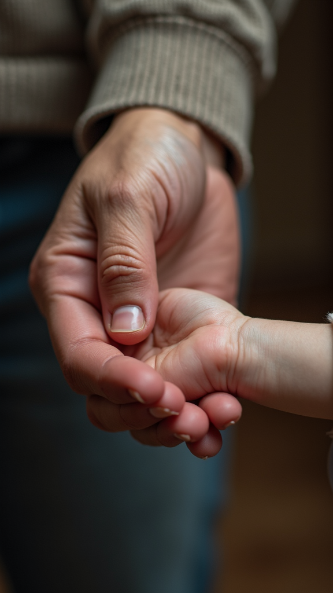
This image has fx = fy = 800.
Of pixel (206, 363) and the beige sweater cuff, which has the smaller depth?
pixel (206, 363)
Check if pixel (106, 162) is closer to camera than pixel (63, 412). True or false?
True
How far is pixel (182, 497) from me, looking through this camera? A rough figure will do.
513 millimetres.
